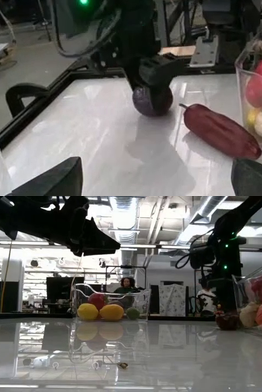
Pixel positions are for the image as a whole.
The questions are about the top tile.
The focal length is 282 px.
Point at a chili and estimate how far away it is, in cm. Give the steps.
Location: (223, 131)
Endpoints: (183, 111), (260, 155)
Apparent span = √((260 - 183)² + (155 - 111)²) = 89 px
True span ≈ 12.0 cm
Depth = focal length × true span / apparent span = 282 × 12.0 / 89 = 38.0 cm
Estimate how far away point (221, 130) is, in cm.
36.0
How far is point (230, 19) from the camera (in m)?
0.49
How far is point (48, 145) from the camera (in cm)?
45.9
